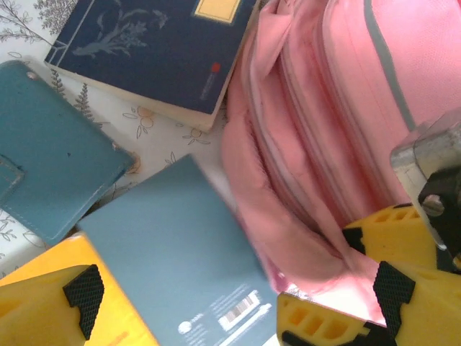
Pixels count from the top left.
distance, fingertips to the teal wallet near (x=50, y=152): 158 mm.
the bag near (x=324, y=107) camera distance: 197 mm.
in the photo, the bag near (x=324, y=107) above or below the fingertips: Above.
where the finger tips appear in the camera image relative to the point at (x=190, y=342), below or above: Above.
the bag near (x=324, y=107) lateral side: Right.
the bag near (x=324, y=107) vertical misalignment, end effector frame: 27 mm up.
